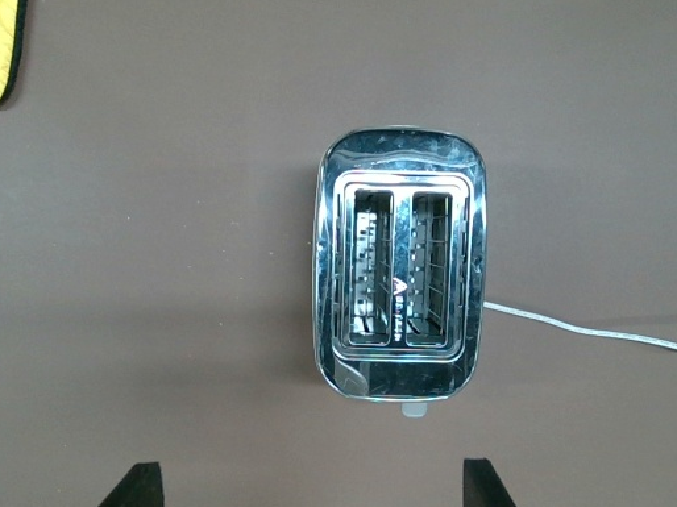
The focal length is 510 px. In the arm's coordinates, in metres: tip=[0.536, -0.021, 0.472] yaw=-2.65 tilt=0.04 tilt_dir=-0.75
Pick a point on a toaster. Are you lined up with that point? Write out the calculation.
Toaster: pixel (401, 215)
Spot straight below the gripper: (336, 322)
Gap right in the image: about 0.059 m
Gap up in the image: about 0.097 m
Image right, in the arm's axes = (cos(yaw), sin(yaw)) = (cos(-2.65), sin(-2.65)) = (-0.882, -0.472)
Image up, in the arm's axes = (-sin(yaw), cos(yaw)) = (0.472, -0.882)
Move = gap right * image right + gap up * image up = 0.059 * (-0.882, -0.472) + 0.097 * (0.472, -0.882) = (-0.006, -0.113) m
Goal = tip + move = (0.536, -0.021) + (-0.006, -0.113) = (0.530, -0.134) m
Distance to move = sqrt((-0.006)^2 + (-0.113)^2) = 0.113 m
Lined up (within 0.02 m)? 0.113 >= 0.02, so no
